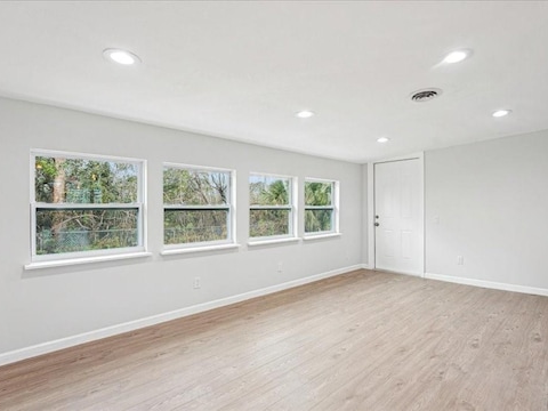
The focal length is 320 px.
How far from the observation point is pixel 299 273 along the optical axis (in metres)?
5.15

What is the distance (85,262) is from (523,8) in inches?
148

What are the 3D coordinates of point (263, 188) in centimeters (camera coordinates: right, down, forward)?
(-14, -25, 485)

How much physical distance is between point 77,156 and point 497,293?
5386 millimetres

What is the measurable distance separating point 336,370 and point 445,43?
94.0 inches

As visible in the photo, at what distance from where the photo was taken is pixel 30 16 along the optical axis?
66.6 inches

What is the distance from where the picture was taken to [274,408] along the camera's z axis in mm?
2037

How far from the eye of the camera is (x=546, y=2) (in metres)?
1.45

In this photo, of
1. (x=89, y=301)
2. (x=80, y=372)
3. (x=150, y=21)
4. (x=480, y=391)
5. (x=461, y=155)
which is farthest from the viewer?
(x=461, y=155)

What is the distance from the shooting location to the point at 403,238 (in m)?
5.71

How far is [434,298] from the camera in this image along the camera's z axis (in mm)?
4156

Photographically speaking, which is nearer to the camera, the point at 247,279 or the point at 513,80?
the point at 513,80

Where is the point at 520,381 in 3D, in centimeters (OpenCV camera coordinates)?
(177, 127, 215)

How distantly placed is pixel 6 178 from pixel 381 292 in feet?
14.4

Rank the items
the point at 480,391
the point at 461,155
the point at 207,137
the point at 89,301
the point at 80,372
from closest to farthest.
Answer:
the point at 480,391 → the point at 80,372 → the point at 89,301 → the point at 207,137 → the point at 461,155

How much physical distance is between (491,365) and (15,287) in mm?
3943

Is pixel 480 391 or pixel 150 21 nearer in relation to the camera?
pixel 150 21

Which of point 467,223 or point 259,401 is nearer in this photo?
point 259,401

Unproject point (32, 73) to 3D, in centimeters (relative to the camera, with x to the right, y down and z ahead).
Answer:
(-167, -92, 239)

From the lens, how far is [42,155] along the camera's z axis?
10.2ft

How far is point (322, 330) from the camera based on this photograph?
325 cm

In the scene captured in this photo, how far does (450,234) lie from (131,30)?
5.04m

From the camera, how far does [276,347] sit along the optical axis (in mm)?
2896
